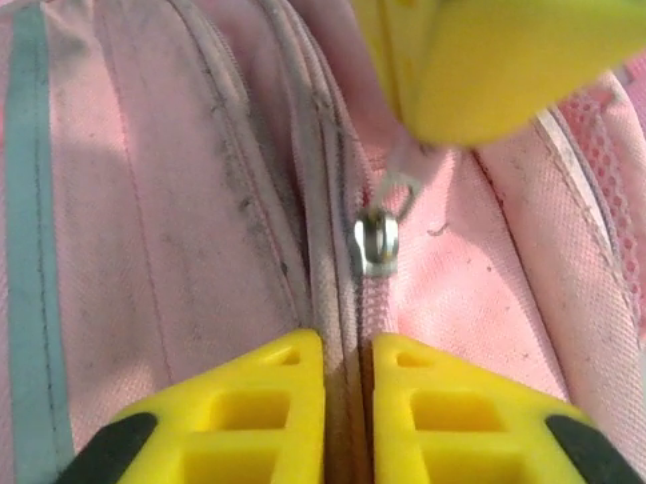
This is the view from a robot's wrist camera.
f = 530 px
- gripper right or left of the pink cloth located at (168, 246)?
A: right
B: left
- A
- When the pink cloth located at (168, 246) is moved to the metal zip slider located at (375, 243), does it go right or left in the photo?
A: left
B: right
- B
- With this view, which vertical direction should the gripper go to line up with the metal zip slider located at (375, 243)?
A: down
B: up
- B
